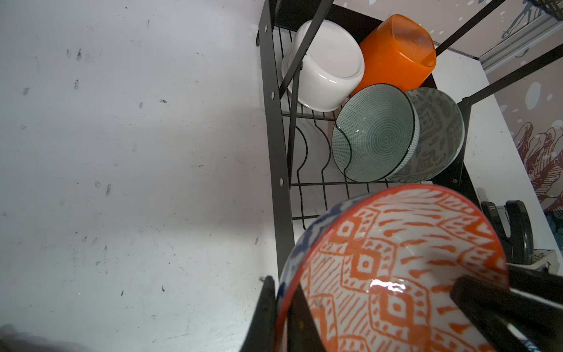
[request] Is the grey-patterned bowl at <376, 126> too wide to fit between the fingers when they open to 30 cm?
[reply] no
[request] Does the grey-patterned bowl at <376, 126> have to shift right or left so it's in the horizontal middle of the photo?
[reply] left
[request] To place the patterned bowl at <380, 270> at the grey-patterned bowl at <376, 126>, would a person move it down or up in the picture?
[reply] up
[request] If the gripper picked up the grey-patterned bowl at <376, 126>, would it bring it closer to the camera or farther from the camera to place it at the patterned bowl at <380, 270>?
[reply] closer
